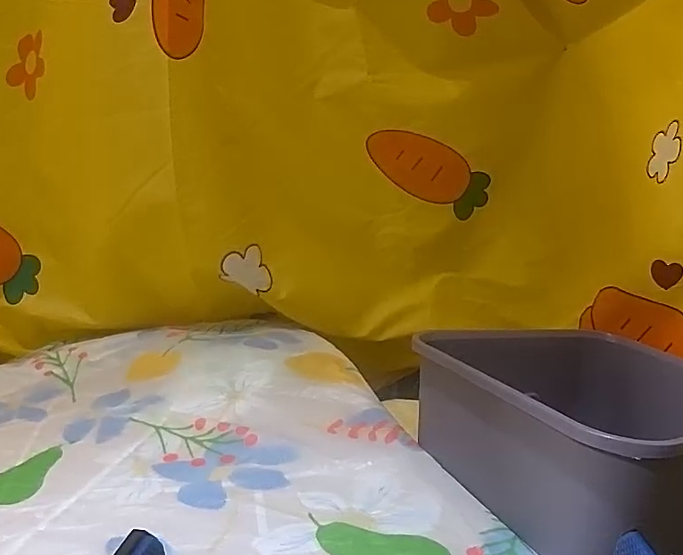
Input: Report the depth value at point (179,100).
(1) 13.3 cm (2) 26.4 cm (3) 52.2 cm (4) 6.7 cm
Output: 3
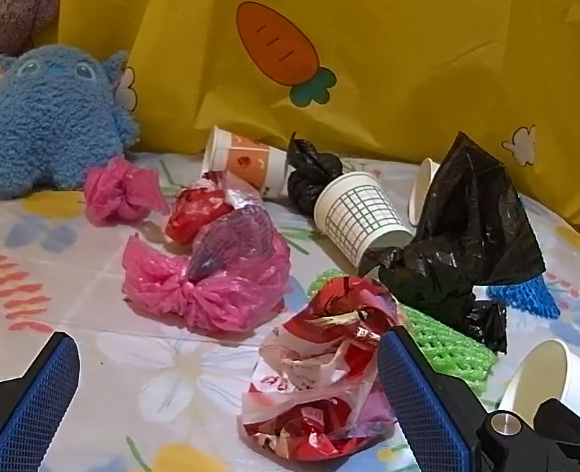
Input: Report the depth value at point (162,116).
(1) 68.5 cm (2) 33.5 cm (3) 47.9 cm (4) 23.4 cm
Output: 3
